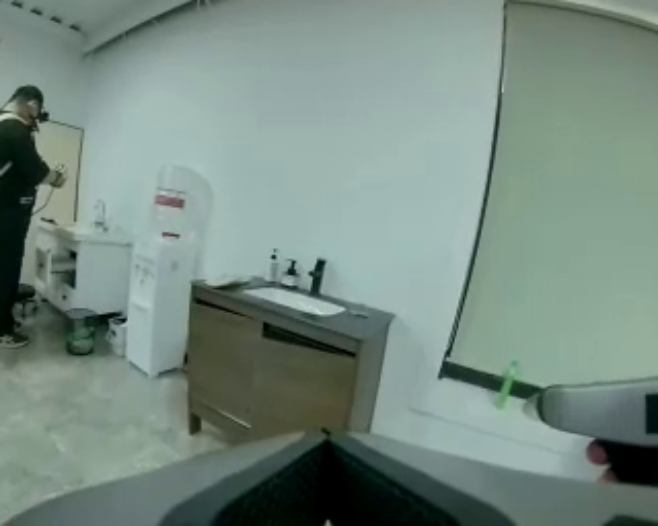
Say the depth of the spot at pixel [558, 469]. (Unit: inches) No need to be exact. The camera is 43 inches from the spot at pixel [558, 469].
How far back from the lens is the spot at pixel [120, 272]? (Unit: inches) No need to be exact. The camera is 84 inches from the spot at pixel [120, 272].
How far is the spot at pixel [245, 411] from where the picture was taken? (Unit: inches) No need to be exact. Around 47 inches.
